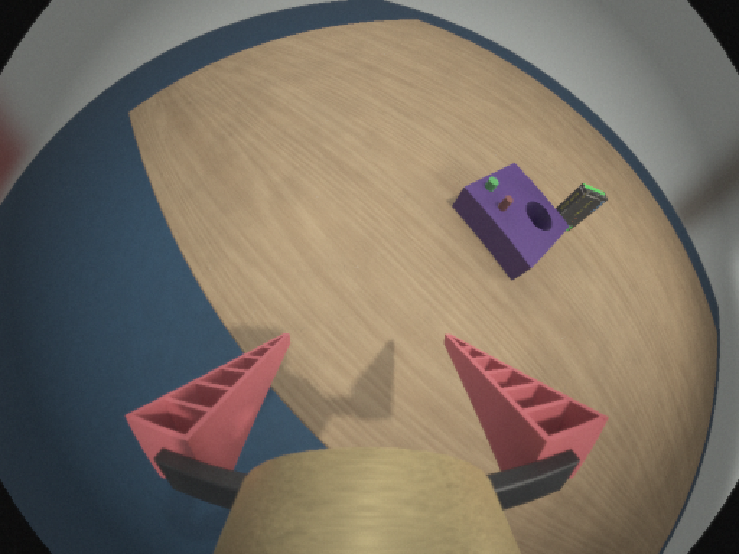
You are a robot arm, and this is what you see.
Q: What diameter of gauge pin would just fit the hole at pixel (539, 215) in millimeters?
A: 40mm.
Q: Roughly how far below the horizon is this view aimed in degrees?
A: 68°.
